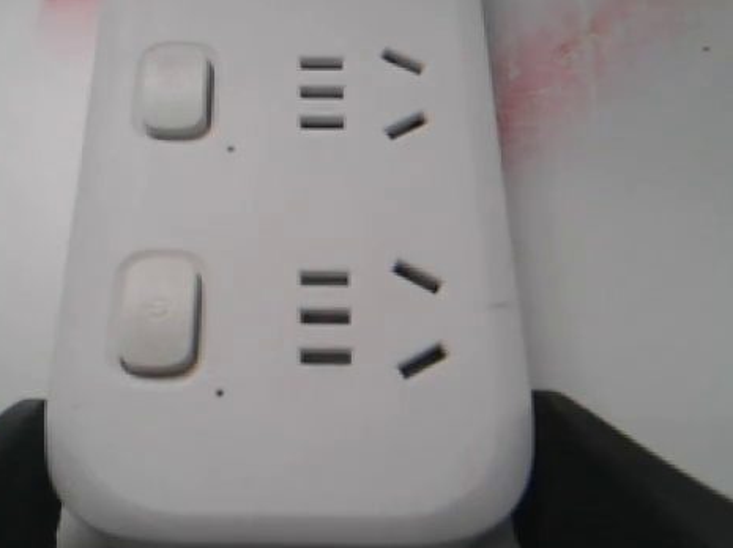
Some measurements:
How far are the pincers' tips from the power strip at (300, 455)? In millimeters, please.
I'd put it at 22 mm.
